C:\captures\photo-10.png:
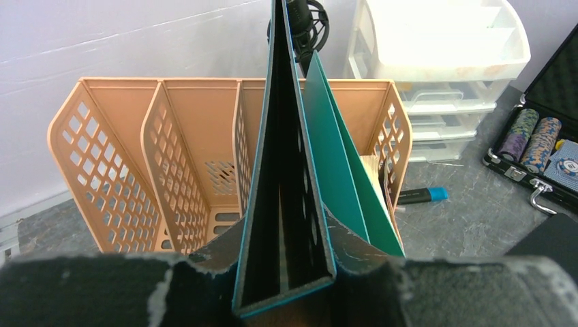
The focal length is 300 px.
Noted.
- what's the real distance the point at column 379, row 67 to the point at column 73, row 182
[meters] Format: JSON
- {"result_m": 0.398}
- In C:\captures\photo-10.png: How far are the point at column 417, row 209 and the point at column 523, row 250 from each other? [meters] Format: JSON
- {"result_m": 0.174}
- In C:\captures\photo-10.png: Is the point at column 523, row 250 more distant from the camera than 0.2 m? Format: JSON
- {"result": true}
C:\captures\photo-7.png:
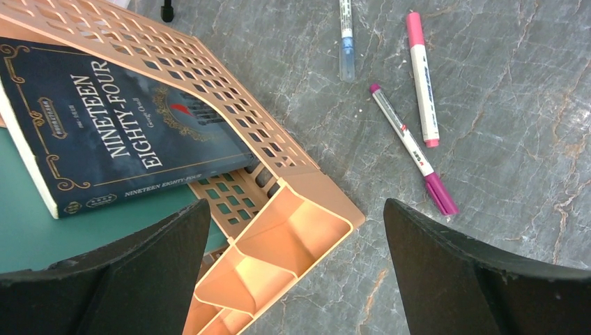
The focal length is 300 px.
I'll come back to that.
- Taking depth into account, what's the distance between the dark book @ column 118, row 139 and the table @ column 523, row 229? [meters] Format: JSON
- {"result_m": 0.339}
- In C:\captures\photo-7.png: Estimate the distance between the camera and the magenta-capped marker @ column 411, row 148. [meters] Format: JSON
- {"result_m": 0.277}
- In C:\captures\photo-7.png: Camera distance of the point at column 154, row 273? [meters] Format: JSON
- {"result_m": 0.093}
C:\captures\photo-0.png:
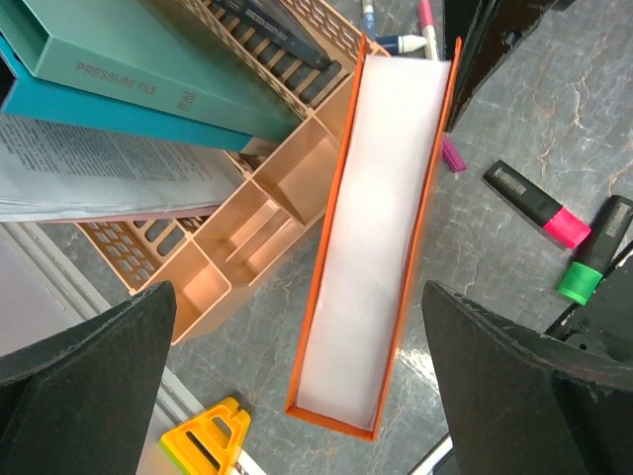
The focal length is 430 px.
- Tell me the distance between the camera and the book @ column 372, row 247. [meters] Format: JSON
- {"result_m": 0.194}
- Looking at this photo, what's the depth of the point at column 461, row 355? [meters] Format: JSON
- {"result_m": 0.113}
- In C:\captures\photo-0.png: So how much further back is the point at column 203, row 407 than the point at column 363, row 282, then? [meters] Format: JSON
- {"result_m": 0.285}
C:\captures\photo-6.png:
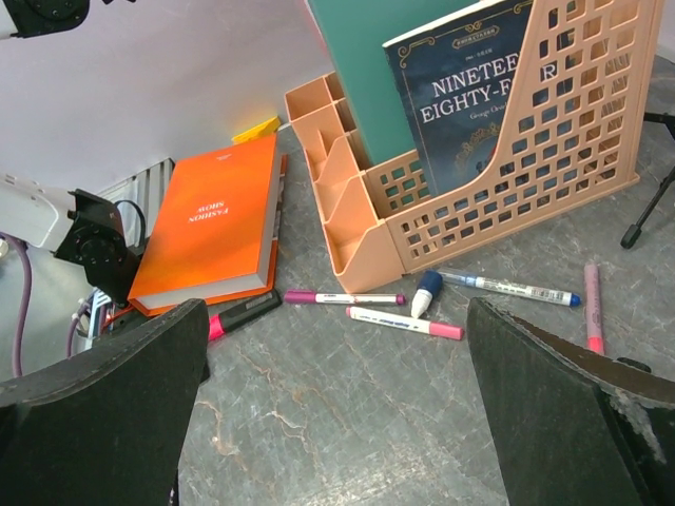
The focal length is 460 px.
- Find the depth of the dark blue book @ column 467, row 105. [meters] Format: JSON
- {"result_m": 0.416}
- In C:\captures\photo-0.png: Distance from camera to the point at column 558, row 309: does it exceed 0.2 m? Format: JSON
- {"result": true}
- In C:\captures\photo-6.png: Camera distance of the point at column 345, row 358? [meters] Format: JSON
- {"result_m": 0.458}
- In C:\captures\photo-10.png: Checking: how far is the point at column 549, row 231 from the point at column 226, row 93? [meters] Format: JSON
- {"result_m": 0.579}
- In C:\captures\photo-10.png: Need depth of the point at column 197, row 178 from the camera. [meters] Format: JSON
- {"result_m": 0.428}
